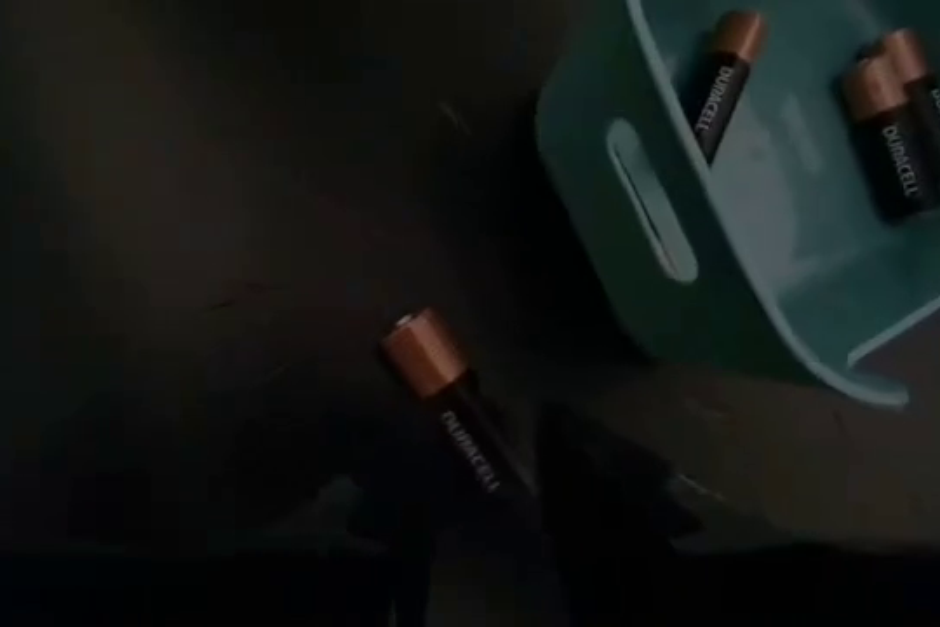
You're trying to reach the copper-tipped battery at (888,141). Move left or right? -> Right.
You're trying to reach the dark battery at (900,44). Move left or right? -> Right.
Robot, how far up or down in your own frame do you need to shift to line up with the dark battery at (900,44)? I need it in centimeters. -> 7.3 cm up.
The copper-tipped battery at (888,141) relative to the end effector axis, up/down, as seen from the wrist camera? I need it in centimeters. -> 4.6 cm up.
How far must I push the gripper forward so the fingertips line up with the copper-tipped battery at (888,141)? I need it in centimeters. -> 7.7 cm.
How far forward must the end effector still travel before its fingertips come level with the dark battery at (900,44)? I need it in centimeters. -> 8.8 cm.
